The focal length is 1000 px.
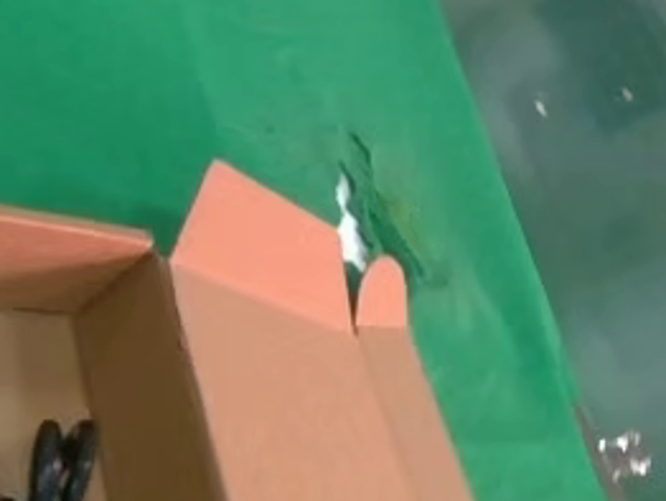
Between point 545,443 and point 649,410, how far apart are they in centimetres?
230.2

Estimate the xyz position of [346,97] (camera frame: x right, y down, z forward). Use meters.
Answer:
(0.008, -0.098, 0.634)

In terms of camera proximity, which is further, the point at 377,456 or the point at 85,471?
the point at 377,456

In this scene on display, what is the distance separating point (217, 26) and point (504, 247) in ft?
0.838

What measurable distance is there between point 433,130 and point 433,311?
16.6 centimetres

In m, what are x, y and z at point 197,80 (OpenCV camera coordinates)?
(-0.072, -0.091, 0.521)

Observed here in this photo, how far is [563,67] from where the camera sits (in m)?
3.599

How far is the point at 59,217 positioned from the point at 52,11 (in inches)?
6.90

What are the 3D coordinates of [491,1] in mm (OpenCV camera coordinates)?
(544, -860, 3420)

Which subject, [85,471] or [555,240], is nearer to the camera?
[85,471]

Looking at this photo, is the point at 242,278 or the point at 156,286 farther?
the point at 242,278

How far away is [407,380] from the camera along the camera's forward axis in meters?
0.530

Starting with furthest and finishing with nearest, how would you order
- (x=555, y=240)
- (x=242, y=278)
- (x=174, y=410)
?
1. (x=555, y=240)
2. (x=242, y=278)
3. (x=174, y=410)

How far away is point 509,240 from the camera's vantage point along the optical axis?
2.297 feet

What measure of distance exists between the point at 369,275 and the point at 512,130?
256.9cm

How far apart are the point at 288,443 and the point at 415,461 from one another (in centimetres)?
12.2

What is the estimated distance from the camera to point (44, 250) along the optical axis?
1.083 ft

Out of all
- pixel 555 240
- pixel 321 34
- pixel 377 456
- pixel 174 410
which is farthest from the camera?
pixel 555 240

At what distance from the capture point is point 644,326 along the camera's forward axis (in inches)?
118.50

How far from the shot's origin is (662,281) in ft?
10.776

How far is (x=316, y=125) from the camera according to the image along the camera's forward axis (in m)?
0.591

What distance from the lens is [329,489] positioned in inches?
16.20

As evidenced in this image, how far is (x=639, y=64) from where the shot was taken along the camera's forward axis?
4.244 metres
